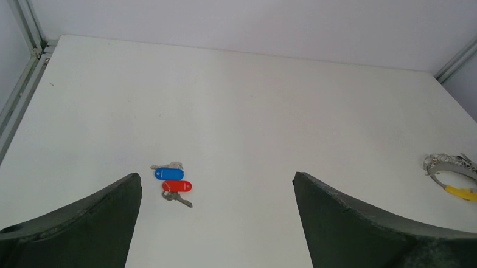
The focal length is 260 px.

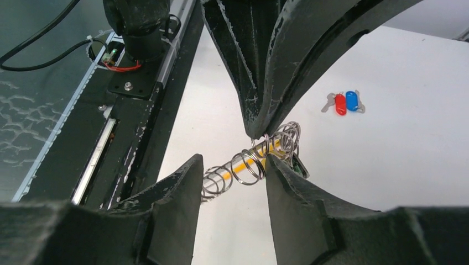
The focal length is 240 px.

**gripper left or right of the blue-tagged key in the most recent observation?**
left

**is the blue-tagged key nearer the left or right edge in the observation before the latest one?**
left

